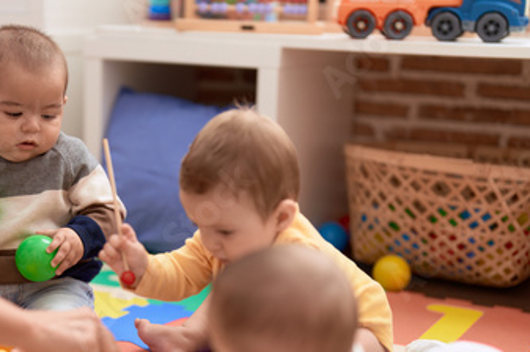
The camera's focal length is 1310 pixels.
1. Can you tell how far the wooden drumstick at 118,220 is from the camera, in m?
It's about 1.656 m away.
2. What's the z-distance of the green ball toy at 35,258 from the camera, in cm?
172.2 cm, roughly.
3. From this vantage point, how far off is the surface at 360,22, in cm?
Roughly 221.9 cm.
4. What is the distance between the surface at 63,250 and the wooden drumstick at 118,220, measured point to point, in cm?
Estimated: 11.8 cm.
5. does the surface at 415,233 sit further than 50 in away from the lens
yes
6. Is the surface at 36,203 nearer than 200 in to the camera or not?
yes
